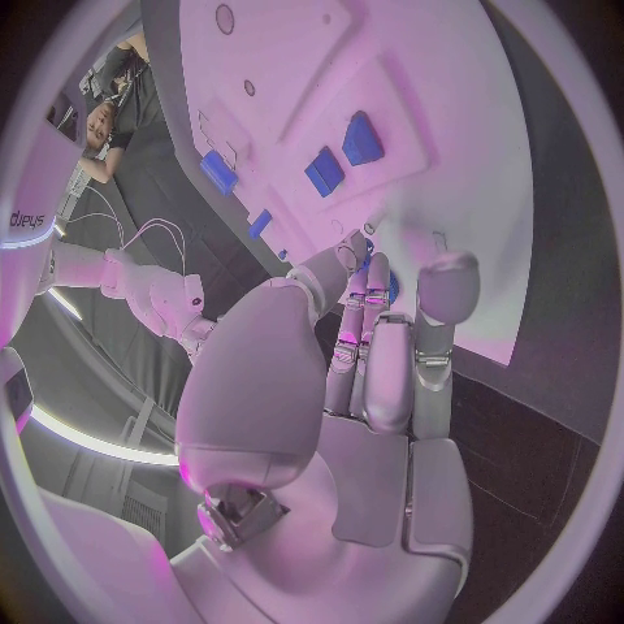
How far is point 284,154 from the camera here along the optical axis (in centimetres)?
14.0

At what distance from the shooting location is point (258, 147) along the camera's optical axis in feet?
0.507

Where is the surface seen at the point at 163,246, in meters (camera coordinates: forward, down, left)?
(0.918, -0.376, 1.058)

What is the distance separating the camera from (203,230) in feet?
3.548

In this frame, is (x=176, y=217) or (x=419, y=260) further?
(x=176, y=217)

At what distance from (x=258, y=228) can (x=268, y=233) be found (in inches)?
2.89

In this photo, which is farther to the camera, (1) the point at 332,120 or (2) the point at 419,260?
(2) the point at 419,260

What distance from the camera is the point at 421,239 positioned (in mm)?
110

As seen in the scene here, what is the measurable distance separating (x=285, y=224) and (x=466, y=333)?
0.799ft

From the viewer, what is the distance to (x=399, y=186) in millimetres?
93

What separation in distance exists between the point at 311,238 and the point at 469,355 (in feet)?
0.746

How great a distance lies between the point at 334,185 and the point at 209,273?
1304mm

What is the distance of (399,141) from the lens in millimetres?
67

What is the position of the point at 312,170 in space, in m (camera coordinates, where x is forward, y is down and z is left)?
(0.103, -0.076, 0.002)

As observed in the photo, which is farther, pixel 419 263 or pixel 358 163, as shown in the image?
pixel 419 263

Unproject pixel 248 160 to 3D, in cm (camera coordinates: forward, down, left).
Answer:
(18.7, -16.0, 8.7)

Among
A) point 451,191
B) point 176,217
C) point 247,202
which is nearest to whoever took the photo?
point 451,191

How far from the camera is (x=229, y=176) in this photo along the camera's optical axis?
230mm

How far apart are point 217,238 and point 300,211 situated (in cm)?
122.1

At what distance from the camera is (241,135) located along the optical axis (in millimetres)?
145

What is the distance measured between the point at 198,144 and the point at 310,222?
0.893ft

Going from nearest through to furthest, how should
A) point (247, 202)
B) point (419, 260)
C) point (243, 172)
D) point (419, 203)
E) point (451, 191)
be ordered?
point (451, 191) < point (419, 203) < point (419, 260) < point (243, 172) < point (247, 202)

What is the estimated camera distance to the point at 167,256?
0.959 meters
